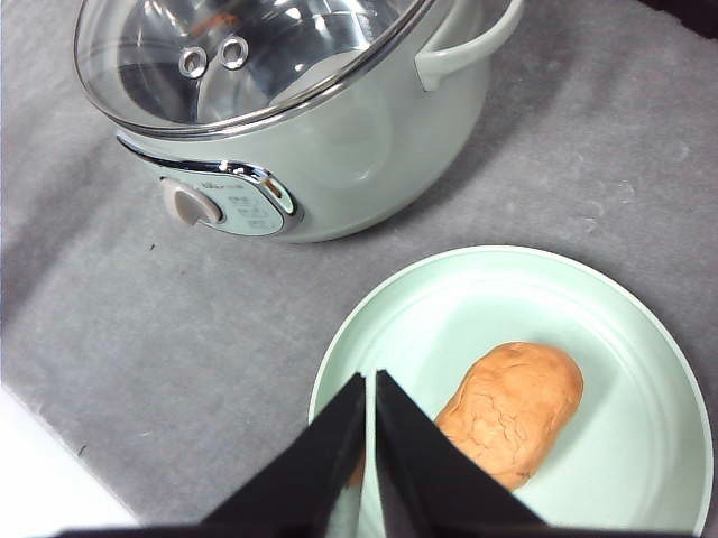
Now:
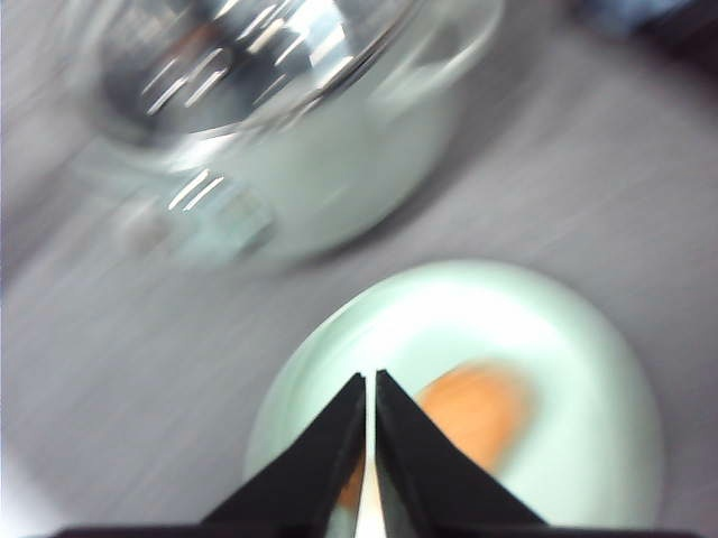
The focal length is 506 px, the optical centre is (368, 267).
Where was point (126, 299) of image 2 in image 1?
[159, 284]
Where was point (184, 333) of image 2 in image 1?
[216, 317]
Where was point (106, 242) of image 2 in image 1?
[138, 227]
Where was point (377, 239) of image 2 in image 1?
[409, 220]
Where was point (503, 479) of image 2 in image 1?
[542, 467]
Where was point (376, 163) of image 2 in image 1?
[408, 141]
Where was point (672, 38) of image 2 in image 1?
out of view
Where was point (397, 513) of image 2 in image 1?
on the gripper
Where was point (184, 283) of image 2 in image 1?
[215, 267]
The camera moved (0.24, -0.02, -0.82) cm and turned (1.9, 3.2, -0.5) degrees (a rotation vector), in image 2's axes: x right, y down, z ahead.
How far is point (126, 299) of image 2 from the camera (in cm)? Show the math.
In image 1: (159, 284)
Lens distortion: small
Corrected for the turn = (159, 284) rotated by (-1.9, -3.2, 0.5) degrees = (125, 299)
Shift in x = 125 − 126 = -1 px, too small to triangulate
Depth ≈ 39.6 cm
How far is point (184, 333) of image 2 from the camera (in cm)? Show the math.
In image 1: (216, 317)
Lens distortion: small
Corrected for the turn = (216, 317) rotated by (-1.9, -3.2, 0.5) degrees = (183, 334)
Shift in x = 183 − 184 = -1 px, too small to triangulate
Depth ≈ 37.1 cm
